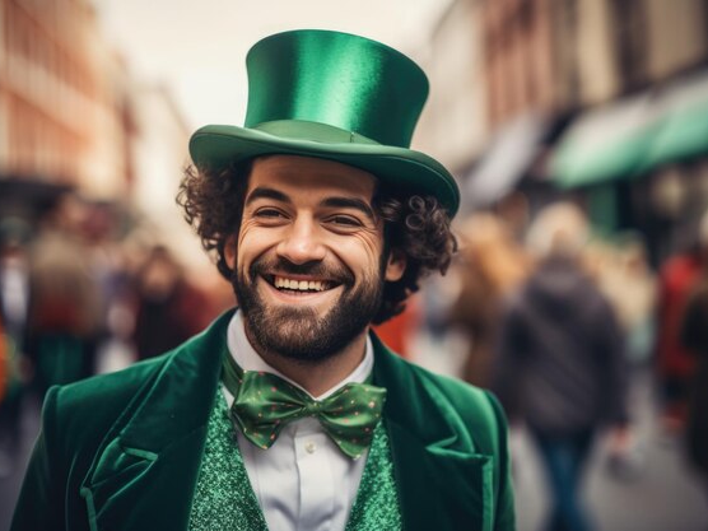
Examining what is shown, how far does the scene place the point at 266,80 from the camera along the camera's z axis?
188cm

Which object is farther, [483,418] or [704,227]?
[704,227]

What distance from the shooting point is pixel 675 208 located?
12.9 metres

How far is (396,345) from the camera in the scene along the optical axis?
194 inches

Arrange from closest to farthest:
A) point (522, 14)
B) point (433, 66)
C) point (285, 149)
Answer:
point (285, 149) < point (522, 14) < point (433, 66)

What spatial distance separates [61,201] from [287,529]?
5.35 metres

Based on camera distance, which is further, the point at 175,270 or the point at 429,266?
the point at 175,270

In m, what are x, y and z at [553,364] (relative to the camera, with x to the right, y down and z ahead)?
(1.22, 0.61, 4.62)

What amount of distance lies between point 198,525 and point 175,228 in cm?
969

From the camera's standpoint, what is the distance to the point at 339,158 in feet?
5.65

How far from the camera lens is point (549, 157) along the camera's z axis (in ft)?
59.7

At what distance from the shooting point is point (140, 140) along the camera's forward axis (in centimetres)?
6280

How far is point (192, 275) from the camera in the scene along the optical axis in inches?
245

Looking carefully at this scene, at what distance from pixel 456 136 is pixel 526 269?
87.1 feet

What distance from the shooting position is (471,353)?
627cm

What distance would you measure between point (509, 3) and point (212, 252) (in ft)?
72.0

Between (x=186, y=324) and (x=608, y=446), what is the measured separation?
4.16m

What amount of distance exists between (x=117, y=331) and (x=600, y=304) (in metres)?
9.20

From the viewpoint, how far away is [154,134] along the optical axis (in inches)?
3115

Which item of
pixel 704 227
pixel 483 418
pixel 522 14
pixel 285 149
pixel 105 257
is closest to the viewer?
pixel 285 149

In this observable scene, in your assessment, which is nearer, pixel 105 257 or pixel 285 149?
pixel 285 149

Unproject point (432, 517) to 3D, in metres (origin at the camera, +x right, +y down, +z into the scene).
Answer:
(0.19, 0.61, 1.82)

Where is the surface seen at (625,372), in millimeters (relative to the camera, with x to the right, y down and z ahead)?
(1702, 670, 4715)
